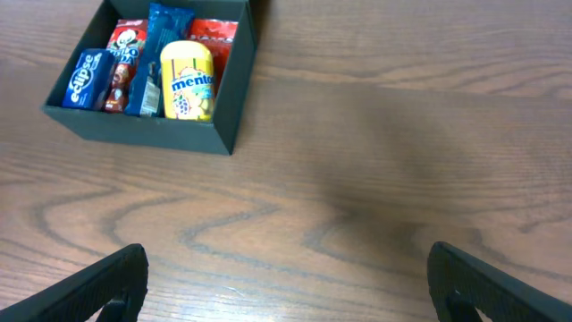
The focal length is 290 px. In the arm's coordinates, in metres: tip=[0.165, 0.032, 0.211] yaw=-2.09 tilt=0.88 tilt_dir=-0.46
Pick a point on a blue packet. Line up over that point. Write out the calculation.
Blue packet: at (88, 86)
Where the gripper would land: (298, 288)
Gap right in the image ≈ -0.234 m
Gap up in the image ≈ 0.204 m
Image right, in the arm's axes = (cos(yaw), sin(yaw)) = (cos(-2.09), sin(-2.09)) = (-0.496, -0.868)
Image up, in the arm's axes = (-sin(yaw), cos(yaw)) = (0.868, -0.496)
Move = gap right × image right + gap up × image up = -0.234 × (-0.496, -0.868) + 0.204 × (0.868, -0.496) = (0.293, 0.102) m
New position = tip + move = (0.165, 0.032) + (0.293, 0.102) = (0.458, 0.134) m
Length of the move = √(0.293² + 0.102²) = 0.310 m
Lined up before the move (within 0.02 m)? 0.310 ≥ 0.02, so no
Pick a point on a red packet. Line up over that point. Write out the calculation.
Red packet: at (211, 31)
Where the gripper would land: (298, 288)
Gap right in the image ≈ -0.111 m
Gap up in the image ≈ 0.309 m
Image right, in the arm's axes = (cos(yaw), sin(yaw)) = (cos(-2.09), sin(-2.09)) = (-0.496, -0.868)
Image up, in the arm's axes = (-sin(yaw), cos(yaw)) = (0.868, -0.496)
Move = gap right × image right + gap up × image up = -0.111 × (-0.496, -0.868) + 0.309 × (0.868, -0.496) = (0.323, -0.057) m
New position = tip + move = (0.165, 0.032) + (0.323, -0.057) = (0.488, -0.025) m
Length of the move = √(0.323² + (-0.057)²) = 0.328 m
Lined up before the move (within 0.02 m)? 0.328 ≥ 0.02, so no
